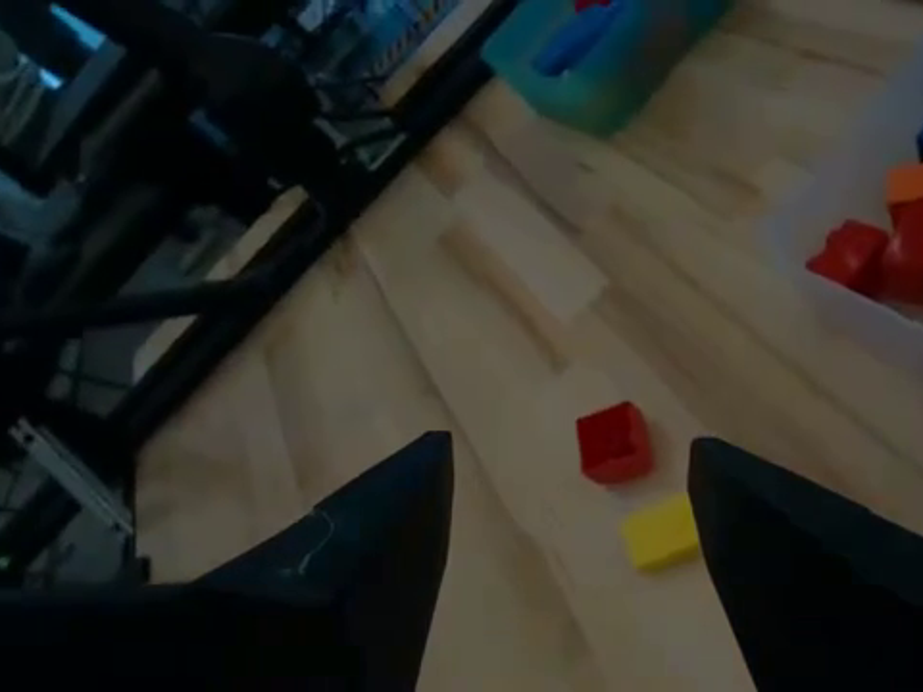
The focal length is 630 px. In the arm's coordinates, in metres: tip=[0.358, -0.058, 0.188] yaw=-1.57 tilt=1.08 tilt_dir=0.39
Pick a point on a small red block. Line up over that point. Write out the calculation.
Small red block: at (614, 441)
Going straight down, the gripper lands at: (841, 630)
Error right in the image ≈ -0.077 m
Error up in the image ≈ 0.091 m
Image right, in the arm's axes = (cos(yaw), sin(yaw)) = (cos(-1.57), sin(-1.57)) = (0.001, -1.000)
Image up, in the arm's axes = (-sin(yaw), cos(yaw)) = (1.000, 0.001)
Move = error right × image right + error up × image up = -0.077 × (0.001, -1.000) + 0.091 × (1.000, 0.001) = (0.091, 0.077) m
Goal = tip + move = (0.358, -0.058) + (0.091, 0.077) = (0.449, 0.019) m
Length of the move = √(0.091² + 0.077²) = 0.119 m
Lined up before the move (within 0.02 m)? 0.119 ≥ 0.02, so no
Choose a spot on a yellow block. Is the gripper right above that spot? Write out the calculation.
Yellow block: at (664, 533)
Going straight down, the gripper lands at: (841, 630)
Error right in the image ≈ -0.061 m
Error up in the image ≈ 0.045 m
Image right, in the arm's axes = (cos(yaw), sin(yaw)) = (cos(-1.57), sin(-1.57)) = (0.001, -1.000)
Image up, in the arm's axes = (-sin(yaw), cos(yaw)) = (1.000, 0.001)
Move = error right × image right + error up × image up = -0.061 × (0.001, -1.000) + 0.045 × (1.000, 0.001) = (0.045, 0.061) m
Goal = tip + move = (0.358, -0.058) + (0.045, 0.061) = (0.403, 0.003) m
Length of the move = √(0.045² + 0.061²) = 0.076 m
Lined up (within 0.02 m)? 0.076 ≥ 0.02, so no
